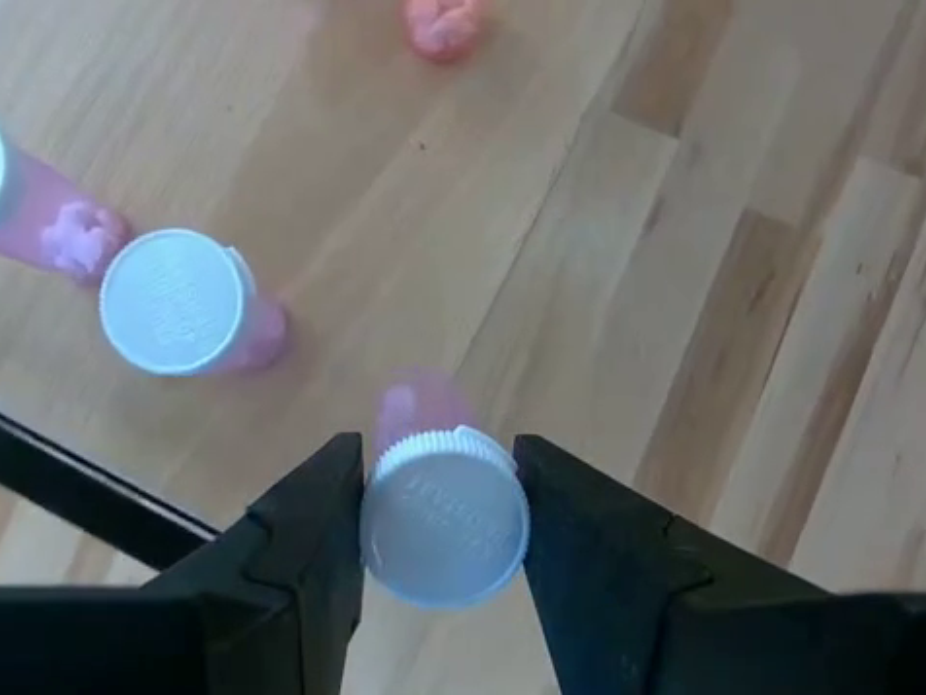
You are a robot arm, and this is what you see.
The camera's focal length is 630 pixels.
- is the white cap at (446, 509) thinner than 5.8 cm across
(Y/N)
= Y
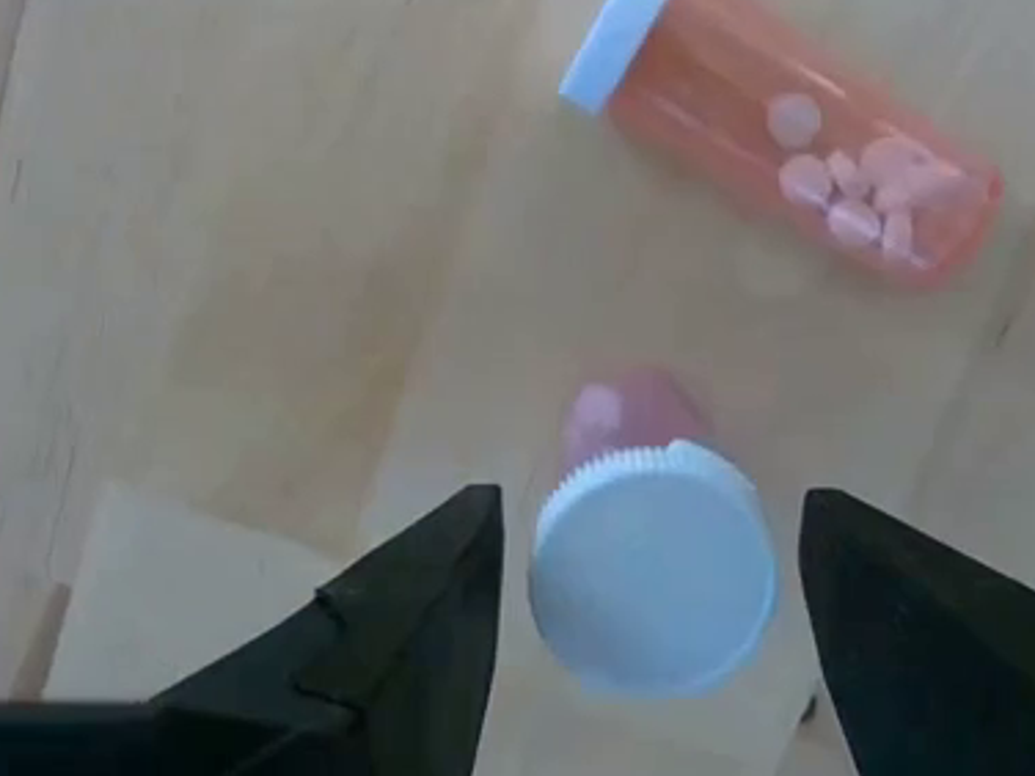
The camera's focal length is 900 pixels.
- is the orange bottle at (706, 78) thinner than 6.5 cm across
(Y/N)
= Y
